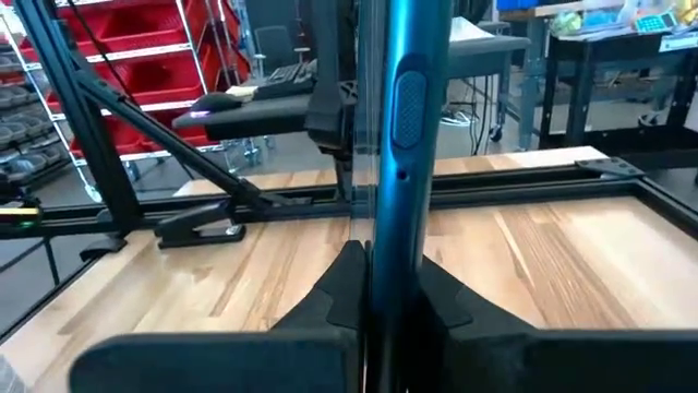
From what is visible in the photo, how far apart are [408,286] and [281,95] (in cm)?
87.4

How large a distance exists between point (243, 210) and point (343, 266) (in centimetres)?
46.5

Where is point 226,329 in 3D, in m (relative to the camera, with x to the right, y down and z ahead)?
(-0.118, 0.128, 0.338)

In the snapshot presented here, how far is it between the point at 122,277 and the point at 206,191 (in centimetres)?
23.9

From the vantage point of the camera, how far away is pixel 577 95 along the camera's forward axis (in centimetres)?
181.4

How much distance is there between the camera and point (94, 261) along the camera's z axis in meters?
0.48

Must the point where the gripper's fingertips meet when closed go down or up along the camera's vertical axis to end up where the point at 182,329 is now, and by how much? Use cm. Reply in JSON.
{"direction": "down", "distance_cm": 11.2}

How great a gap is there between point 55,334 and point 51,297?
0.277 ft

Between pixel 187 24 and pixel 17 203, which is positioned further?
pixel 187 24

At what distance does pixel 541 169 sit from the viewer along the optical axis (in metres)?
0.53

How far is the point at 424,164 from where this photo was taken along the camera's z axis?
2.52 inches

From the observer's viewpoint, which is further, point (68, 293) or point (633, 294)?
point (68, 293)

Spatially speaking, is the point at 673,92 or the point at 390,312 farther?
the point at 673,92

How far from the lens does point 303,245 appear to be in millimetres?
458

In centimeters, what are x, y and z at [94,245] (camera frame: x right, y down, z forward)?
(-36.7, 7.0, 50.4)

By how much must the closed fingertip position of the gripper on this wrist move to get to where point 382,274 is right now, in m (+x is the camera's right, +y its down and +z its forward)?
(-0.004, -0.003, -0.038)

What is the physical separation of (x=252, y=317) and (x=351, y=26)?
33.6 centimetres

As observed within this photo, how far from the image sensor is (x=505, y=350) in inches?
1.64

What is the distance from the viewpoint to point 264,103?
84.5 centimetres

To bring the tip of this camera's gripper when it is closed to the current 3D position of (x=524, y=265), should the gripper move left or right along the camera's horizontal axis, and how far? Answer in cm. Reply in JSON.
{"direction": "right", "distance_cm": 17.3}

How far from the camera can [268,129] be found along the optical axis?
0.81 meters

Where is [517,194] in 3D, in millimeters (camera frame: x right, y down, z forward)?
(231, -2, 485)

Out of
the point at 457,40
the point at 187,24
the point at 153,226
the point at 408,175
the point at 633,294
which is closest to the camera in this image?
the point at 408,175

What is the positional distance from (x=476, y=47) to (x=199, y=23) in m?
1.99

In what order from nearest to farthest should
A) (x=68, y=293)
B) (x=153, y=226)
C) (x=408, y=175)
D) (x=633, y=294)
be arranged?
(x=408, y=175) → (x=633, y=294) → (x=68, y=293) → (x=153, y=226)

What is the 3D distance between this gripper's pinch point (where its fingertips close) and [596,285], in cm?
32.1

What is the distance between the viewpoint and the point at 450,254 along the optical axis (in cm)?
40.1
